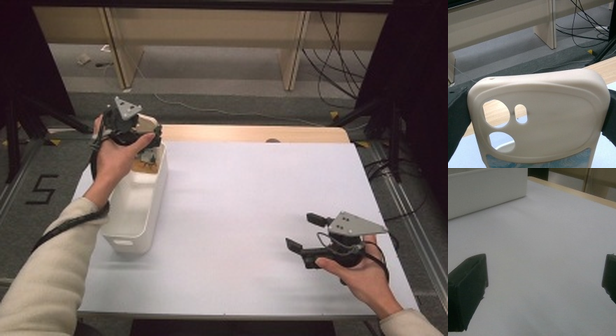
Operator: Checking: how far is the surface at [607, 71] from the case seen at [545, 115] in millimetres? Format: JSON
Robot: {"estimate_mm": 388}
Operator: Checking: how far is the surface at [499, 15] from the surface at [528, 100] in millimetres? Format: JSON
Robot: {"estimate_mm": 1460}
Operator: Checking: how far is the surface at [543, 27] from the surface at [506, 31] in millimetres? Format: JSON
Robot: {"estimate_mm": 486}
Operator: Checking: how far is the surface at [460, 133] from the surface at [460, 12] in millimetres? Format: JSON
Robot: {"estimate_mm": 1433}
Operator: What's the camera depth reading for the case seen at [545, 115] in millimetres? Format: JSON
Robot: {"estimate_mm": 85}
